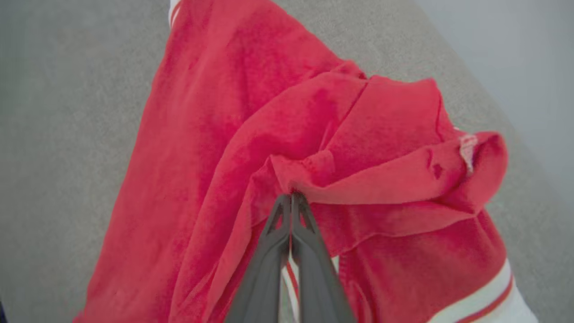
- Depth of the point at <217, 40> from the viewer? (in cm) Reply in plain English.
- In camera coordinates, the point at <217, 40> has a depth of 15.7 cm.
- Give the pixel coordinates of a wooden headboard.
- No wooden headboard in view, so I can't say.
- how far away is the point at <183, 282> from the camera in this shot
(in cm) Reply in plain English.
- The point at <183, 282> is at a depth of 13.2 cm.
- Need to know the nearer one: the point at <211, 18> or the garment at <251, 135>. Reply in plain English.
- Of the point at <211, 18> and the garment at <251, 135>, the lower depth value goes to the garment at <251, 135>.
